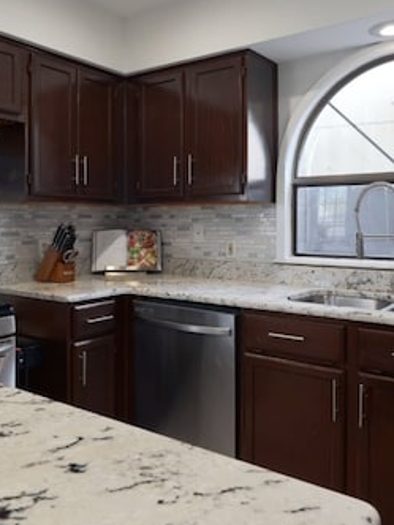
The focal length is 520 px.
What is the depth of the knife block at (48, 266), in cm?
305.2
